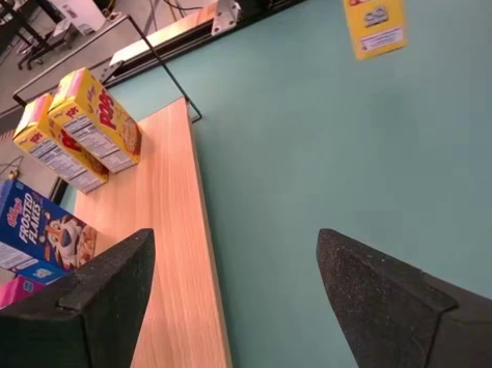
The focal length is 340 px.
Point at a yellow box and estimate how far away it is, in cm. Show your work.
Position in the image: (45, 141)
Endpoints: (25, 108), (87, 192)
Apparent size = √((87 − 25)² + (192 − 108)²) = 104 px
Actual size ≈ 13.1 cm
Distance from the camera = focal length × actual size ÷ apparent size = 340 × 13.1 ÷ 104 = 42.8 cm
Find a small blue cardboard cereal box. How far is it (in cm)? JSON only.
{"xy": [29, 237], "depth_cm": 32.2}
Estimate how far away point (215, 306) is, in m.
0.28
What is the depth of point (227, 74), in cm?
54.2
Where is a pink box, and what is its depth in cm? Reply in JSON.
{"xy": [8, 293], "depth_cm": 22.9}
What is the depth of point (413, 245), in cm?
27.1
